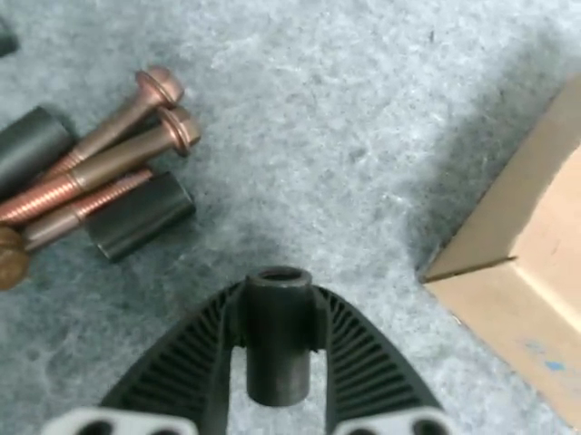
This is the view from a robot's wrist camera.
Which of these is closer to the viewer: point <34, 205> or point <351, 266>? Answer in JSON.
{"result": "point <34, 205>"}
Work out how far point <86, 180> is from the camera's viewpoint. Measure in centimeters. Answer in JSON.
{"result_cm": 13.7}
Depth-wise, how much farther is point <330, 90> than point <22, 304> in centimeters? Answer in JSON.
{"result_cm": 4.9}
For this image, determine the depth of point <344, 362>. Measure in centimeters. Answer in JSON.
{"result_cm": 9.2}
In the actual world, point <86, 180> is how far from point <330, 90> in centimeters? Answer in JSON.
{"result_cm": 10.5}
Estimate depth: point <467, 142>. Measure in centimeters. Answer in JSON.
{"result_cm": 19.0}
